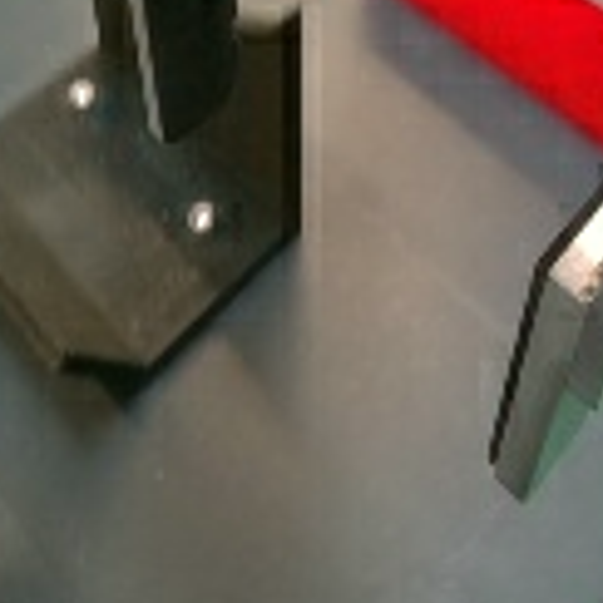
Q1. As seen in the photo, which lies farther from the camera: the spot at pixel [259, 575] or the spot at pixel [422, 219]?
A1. The spot at pixel [422, 219]

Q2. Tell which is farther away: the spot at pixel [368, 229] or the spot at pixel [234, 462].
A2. The spot at pixel [368, 229]

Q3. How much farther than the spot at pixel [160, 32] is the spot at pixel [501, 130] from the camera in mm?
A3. 172 mm

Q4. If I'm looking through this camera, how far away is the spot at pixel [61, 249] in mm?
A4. 291 mm

